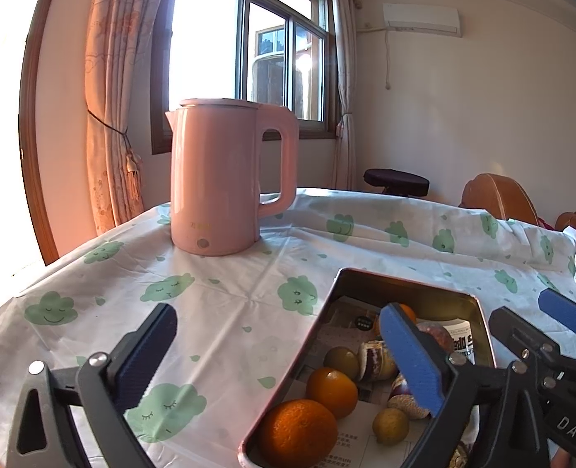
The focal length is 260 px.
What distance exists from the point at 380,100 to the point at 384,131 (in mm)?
329

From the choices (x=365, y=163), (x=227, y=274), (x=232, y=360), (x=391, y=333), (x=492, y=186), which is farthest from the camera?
(x=365, y=163)

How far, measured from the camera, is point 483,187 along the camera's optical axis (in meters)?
1.300

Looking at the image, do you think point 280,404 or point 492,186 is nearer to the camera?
point 280,404

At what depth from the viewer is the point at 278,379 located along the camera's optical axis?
17.1 cm

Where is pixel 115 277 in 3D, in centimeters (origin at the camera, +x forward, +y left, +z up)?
(25.7, 21.2, -5.4)

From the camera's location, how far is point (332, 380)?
0.462 feet

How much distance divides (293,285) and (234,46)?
4.888ft

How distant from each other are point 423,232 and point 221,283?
33.5 cm

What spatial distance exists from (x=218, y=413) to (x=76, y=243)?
915mm

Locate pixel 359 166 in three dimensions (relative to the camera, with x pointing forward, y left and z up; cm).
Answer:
(250.7, -75.1, 70.0)

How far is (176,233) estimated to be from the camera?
34.5 cm

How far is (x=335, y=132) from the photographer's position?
223.0cm

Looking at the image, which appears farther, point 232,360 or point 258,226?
point 258,226

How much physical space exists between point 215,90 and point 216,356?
1370 mm

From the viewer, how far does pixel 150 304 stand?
0.774 feet

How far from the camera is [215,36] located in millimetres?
1036

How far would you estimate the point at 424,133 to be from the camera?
207.2 cm

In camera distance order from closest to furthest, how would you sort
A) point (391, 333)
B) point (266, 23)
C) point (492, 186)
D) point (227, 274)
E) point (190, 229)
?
1. point (391, 333)
2. point (227, 274)
3. point (190, 229)
4. point (492, 186)
5. point (266, 23)

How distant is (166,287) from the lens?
26.8 centimetres

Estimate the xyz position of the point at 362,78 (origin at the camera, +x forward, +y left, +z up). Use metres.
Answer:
(2.167, -0.787, 1.598)

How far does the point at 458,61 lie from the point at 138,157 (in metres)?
2.723

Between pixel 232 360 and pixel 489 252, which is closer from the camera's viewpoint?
pixel 232 360
